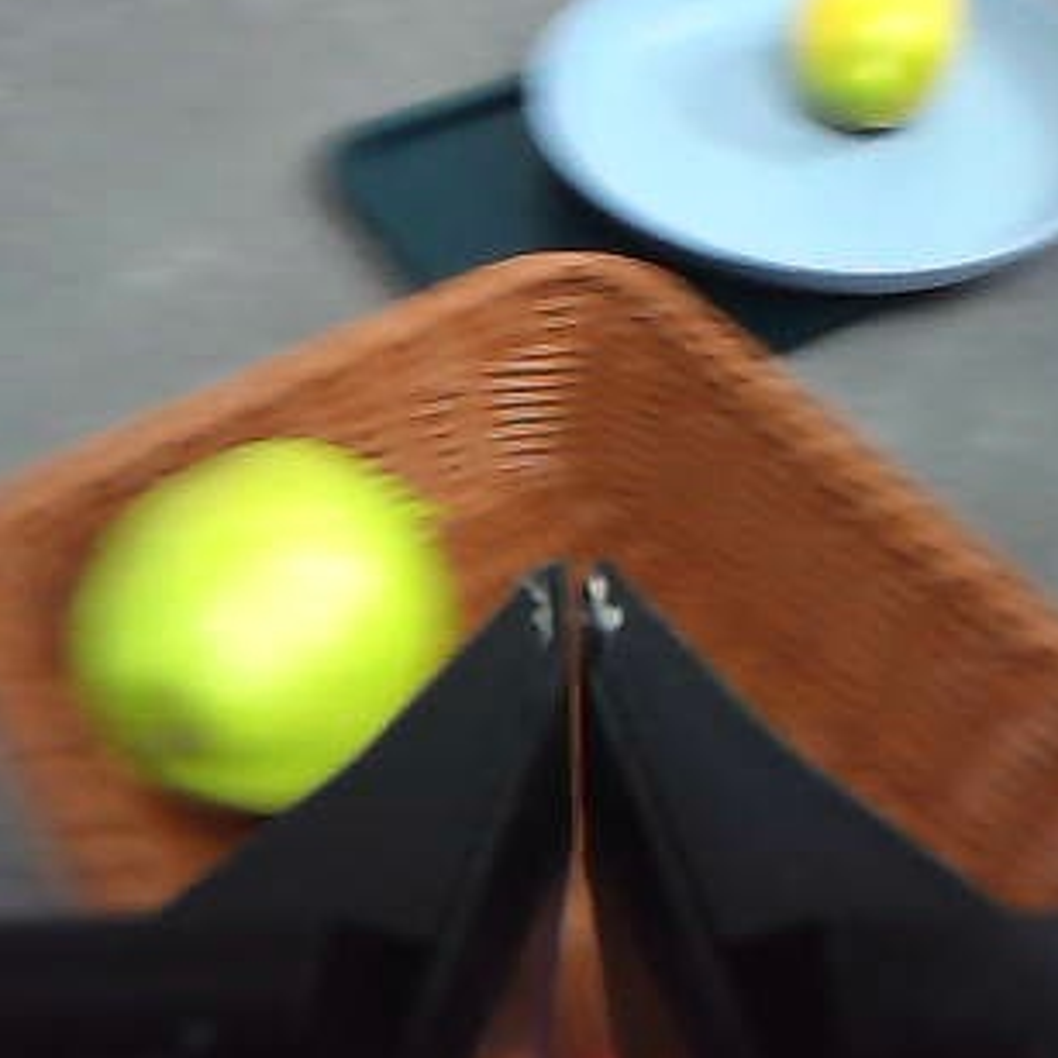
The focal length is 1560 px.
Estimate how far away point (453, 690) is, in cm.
10.5
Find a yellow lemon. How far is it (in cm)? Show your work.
Location: (880, 15)
Edges: (794, 36), (963, 36)
Apparent span = 963 - 794 = 169 px
Real span: about 5.7 cm
Depth = focal length * real span / apparent span = 1560 * 5.7 / 169 = 52.6 cm
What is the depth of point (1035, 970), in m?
0.055
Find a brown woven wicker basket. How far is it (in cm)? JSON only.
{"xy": [566, 401], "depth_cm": 43.0}
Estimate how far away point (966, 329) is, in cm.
50.5
